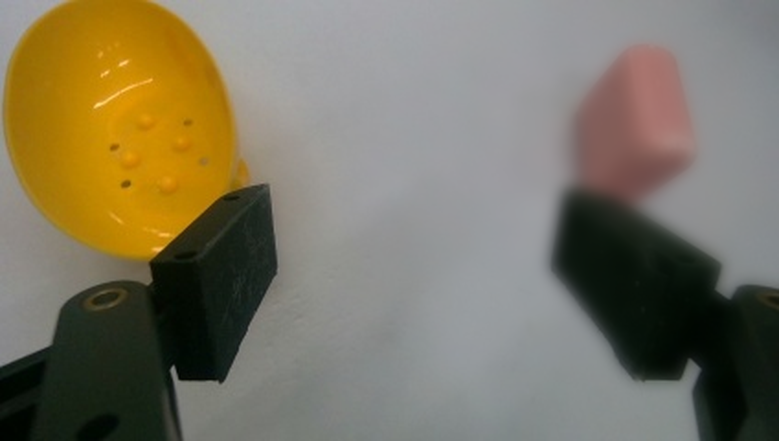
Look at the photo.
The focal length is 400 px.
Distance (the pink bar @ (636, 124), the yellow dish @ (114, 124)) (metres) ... 0.240
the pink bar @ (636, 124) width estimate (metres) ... 0.056
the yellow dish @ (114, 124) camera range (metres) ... 0.177
